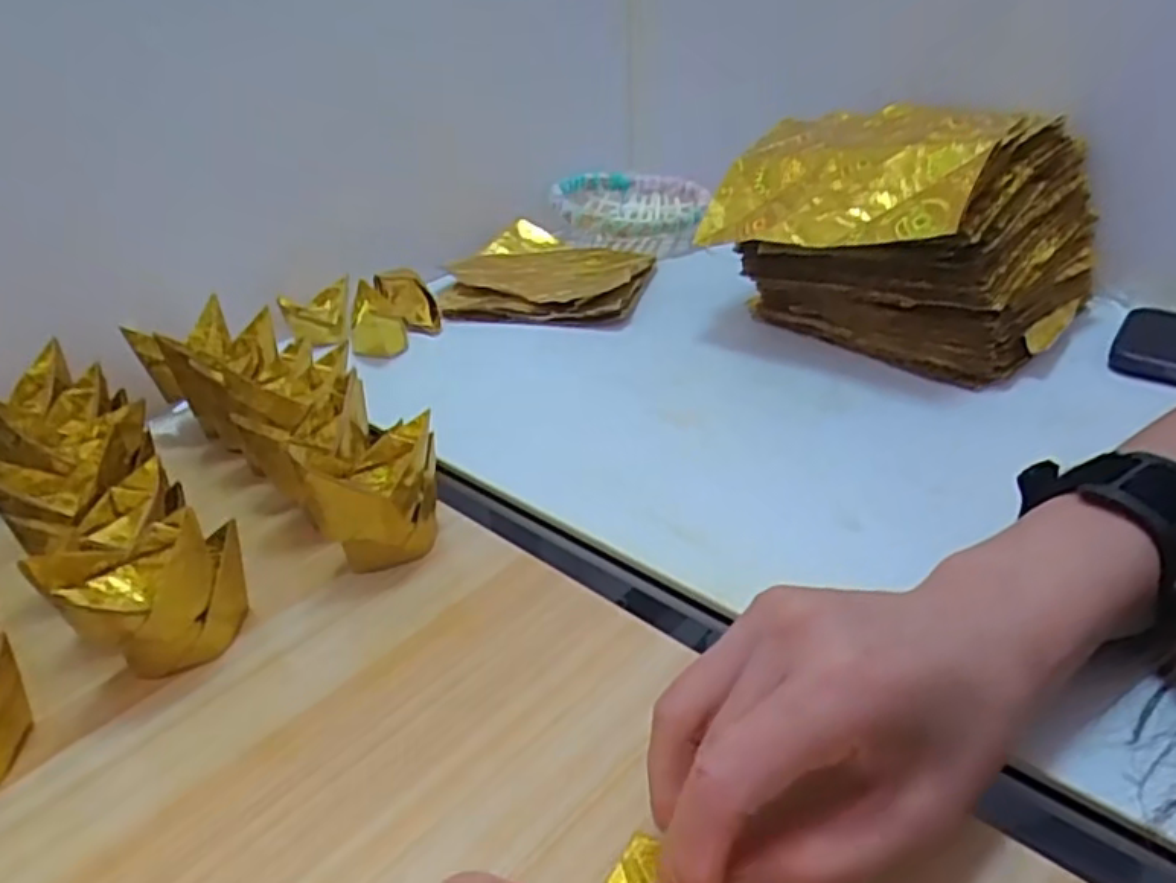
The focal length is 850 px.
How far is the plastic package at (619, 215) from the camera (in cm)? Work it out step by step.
Edges: (549, 192), (702, 219)
Physical size: about 12.6 cm
Apparent size = sqrt((702 - 549)^2 + (219 - 192)^2) = 155 px
Distance from the camera = focal length * physical size / apparent size = 850 * 12.6 / 155 = 69.1 cm
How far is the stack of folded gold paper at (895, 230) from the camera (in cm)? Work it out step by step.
Edges: (696, 240), (1094, 240)
Physical size: about 23.6 cm
Apparent size = 1094 - 696 = 398 px
Distance from the camera = focal length * physical size / apparent size = 850 * 23.6 / 398 = 50.4 cm
